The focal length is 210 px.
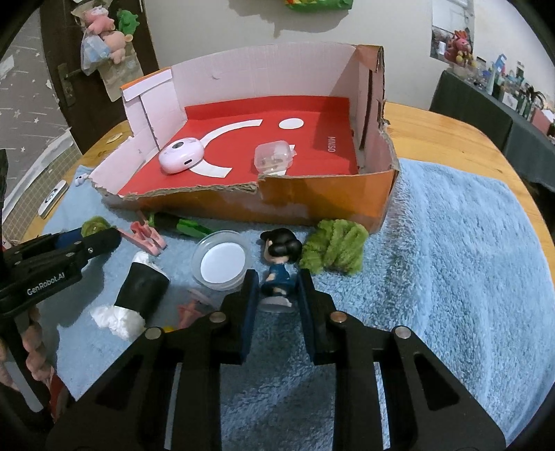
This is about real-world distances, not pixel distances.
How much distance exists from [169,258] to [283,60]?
268mm

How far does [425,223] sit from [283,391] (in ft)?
0.497

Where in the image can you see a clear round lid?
(222,260)

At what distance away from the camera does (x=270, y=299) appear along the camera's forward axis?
104 mm

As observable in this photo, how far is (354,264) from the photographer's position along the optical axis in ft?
0.374

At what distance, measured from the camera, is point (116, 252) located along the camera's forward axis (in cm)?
15.6

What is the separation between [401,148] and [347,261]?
7.53 inches

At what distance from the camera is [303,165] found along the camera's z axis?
191 millimetres

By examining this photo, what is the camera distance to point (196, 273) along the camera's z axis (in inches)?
5.34

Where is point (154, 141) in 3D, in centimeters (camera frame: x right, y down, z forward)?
(-17.4, -11.6, 26.0)

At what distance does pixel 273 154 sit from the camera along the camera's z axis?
186mm

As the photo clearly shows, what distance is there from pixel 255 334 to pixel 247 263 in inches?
1.83

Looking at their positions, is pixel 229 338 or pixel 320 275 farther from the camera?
pixel 320 275

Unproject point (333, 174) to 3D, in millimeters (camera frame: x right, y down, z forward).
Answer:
(49, -41, 175)

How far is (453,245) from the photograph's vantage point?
0.122 meters

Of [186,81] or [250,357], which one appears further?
[186,81]

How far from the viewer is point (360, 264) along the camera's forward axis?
0.115 m

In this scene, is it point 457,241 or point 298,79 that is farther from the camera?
point 298,79
